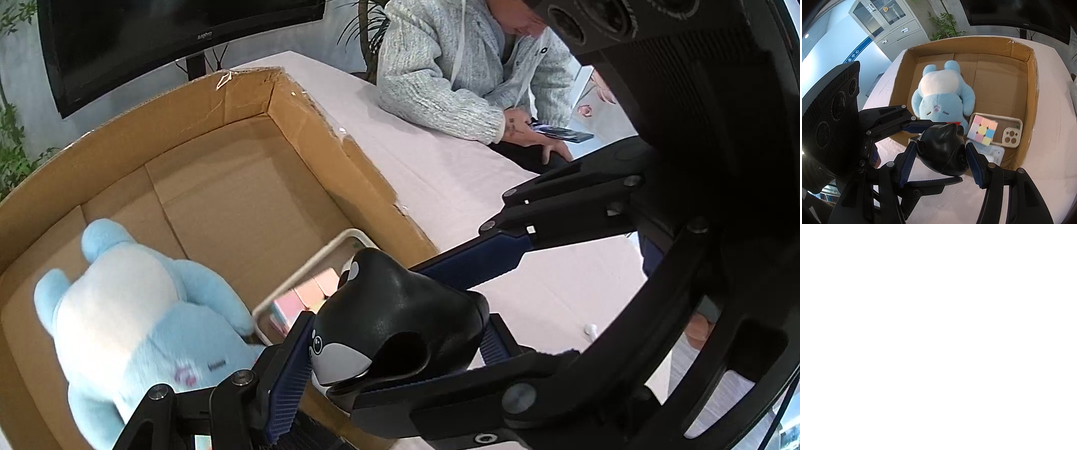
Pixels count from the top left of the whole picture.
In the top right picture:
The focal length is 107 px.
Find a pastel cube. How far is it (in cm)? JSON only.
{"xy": [982, 132], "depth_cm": 21.7}
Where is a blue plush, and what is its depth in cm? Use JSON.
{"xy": [943, 96], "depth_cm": 24.0}
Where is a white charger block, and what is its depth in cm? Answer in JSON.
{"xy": [996, 151], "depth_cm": 22.3}
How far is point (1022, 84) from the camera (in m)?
0.22
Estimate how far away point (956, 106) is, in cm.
24.2
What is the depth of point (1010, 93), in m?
0.24
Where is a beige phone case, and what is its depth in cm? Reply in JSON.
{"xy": [1010, 136], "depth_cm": 22.9}
